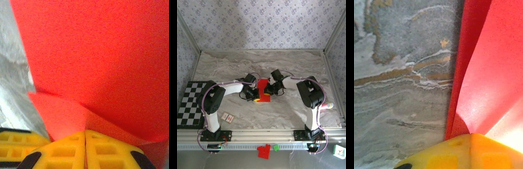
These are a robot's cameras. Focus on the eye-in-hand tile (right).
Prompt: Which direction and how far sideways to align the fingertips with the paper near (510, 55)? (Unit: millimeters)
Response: 17 mm to the right

